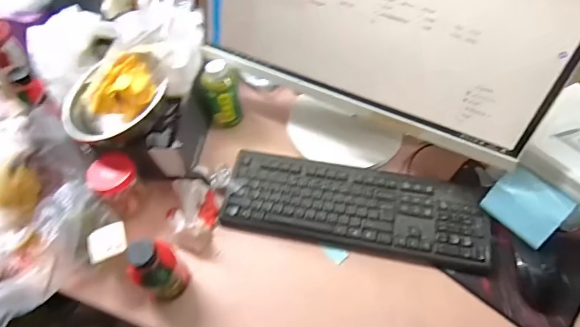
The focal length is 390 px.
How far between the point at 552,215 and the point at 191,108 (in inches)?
24.87

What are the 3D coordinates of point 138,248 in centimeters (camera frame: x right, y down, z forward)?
(-20.9, 11.7, 54.4)

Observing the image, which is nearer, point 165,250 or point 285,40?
point 165,250

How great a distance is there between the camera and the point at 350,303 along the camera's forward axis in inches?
24.09

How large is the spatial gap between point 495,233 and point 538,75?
0.853ft

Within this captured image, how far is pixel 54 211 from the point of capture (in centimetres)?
59.2

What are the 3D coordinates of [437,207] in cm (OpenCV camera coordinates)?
(24.5, 7.3, 65.4)

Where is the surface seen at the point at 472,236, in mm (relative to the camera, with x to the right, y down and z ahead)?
(293, 117, 631)

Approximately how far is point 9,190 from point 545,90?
0.841m

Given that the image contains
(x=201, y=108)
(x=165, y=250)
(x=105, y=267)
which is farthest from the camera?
(x=201, y=108)

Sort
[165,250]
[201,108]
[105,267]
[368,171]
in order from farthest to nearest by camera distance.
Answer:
1. [201,108]
2. [368,171]
3. [105,267]
4. [165,250]

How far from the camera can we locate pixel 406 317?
0.578 m

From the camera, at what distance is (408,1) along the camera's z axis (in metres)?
0.540

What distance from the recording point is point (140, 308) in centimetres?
61.3

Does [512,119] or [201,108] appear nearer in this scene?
[512,119]

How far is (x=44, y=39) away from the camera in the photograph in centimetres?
70.4

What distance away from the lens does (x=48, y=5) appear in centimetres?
80.9

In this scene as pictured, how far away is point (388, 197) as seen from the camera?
0.671m

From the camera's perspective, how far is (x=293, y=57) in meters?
0.728

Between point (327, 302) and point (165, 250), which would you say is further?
point (327, 302)

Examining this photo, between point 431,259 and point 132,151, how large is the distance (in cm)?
52.1

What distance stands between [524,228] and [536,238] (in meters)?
0.021

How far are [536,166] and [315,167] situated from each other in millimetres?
345
